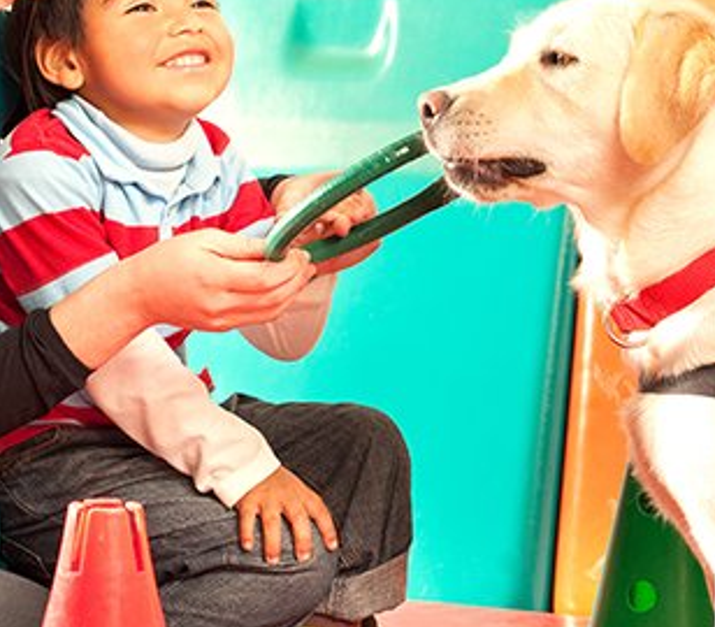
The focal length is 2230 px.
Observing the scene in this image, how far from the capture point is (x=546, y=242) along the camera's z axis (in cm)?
318

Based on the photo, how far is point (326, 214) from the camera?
2.33 m

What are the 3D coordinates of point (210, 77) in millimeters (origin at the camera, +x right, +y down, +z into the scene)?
(-155, -248, 2358)

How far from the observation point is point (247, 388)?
11.1ft

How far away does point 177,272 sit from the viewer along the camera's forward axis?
2.04 m

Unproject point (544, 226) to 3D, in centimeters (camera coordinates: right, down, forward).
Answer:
(27, -12, 318)

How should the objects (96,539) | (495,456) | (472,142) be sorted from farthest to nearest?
(495,456), (472,142), (96,539)

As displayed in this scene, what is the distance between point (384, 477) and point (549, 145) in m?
0.51

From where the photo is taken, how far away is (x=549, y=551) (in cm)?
315

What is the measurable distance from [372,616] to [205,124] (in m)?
0.59

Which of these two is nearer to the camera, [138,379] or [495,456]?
[138,379]

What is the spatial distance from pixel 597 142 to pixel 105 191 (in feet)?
1.80

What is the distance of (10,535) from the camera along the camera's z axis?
7.84ft

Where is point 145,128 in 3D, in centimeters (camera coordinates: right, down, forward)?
(-23, -20, 239)

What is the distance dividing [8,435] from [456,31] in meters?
1.21

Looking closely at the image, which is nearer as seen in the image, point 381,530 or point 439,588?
point 381,530

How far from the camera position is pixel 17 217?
2303 mm

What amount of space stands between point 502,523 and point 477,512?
4 centimetres

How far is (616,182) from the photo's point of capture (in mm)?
2105

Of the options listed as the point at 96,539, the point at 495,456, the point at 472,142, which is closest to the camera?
the point at 96,539

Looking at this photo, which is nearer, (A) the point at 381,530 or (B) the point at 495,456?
(A) the point at 381,530

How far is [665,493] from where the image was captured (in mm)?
2107

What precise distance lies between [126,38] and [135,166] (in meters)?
0.13
